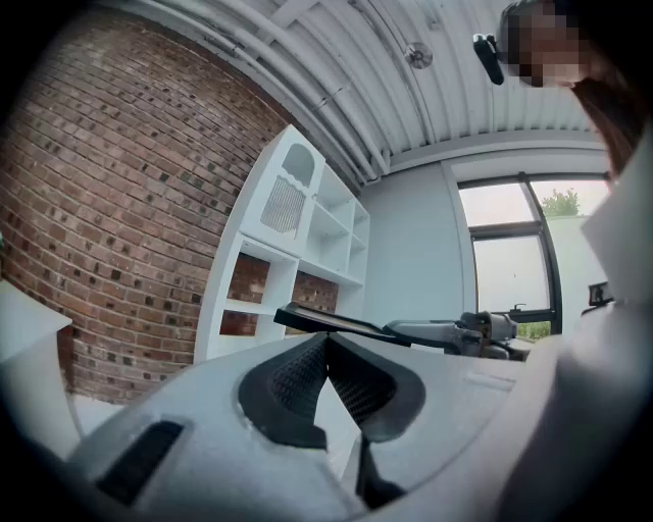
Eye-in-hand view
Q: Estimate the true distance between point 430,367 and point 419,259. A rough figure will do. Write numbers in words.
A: five feet
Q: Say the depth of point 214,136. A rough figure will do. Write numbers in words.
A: two feet
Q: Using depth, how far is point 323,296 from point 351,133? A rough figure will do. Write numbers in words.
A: six feet
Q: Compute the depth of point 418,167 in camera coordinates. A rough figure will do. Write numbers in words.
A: five feet
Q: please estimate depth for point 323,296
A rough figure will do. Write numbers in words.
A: four feet
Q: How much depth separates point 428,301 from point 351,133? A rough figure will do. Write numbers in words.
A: one foot
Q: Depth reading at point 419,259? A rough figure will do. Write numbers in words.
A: four feet
